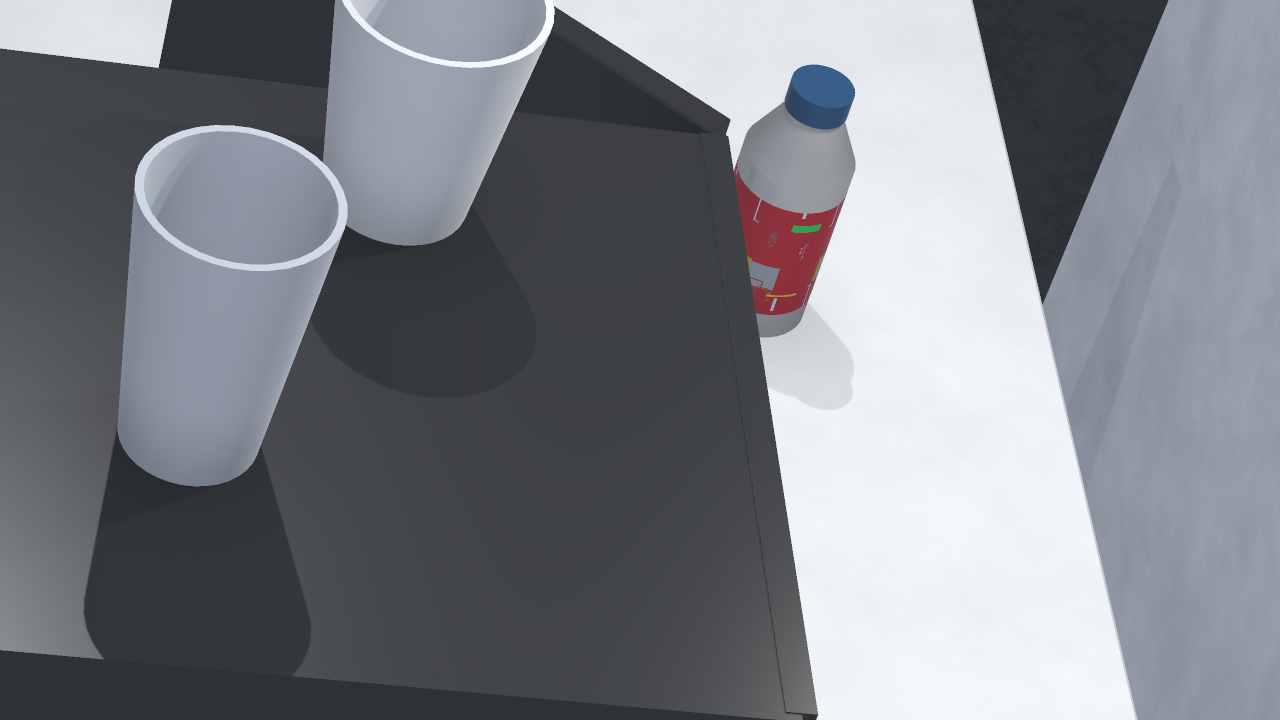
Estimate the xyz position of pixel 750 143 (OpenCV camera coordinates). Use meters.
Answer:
(0.051, -0.099, 1.853)

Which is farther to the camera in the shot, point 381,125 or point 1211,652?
point 1211,652

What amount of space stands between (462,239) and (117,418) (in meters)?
0.17

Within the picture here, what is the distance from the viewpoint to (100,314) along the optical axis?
141.8cm

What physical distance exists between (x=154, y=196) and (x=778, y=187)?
1.840 ft

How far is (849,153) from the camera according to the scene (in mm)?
1853

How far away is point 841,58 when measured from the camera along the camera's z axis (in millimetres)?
2075

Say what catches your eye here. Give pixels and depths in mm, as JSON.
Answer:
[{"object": "cup", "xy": [215, 311], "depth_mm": 1302}]

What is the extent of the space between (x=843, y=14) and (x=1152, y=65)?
0.29 meters

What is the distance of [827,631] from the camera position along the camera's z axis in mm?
1776

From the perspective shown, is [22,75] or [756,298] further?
[756,298]

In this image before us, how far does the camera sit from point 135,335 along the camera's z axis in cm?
133.3

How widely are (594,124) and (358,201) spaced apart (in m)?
0.13

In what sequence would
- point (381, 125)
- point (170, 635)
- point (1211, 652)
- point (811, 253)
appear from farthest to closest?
point (1211, 652) > point (811, 253) > point (381, 125) > point (170, 635)

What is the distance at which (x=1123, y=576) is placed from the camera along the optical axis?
2275 mm

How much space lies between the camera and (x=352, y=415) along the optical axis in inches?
55.57

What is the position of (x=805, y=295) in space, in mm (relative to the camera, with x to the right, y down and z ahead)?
(78, -30, 1900)

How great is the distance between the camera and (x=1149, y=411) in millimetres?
2263
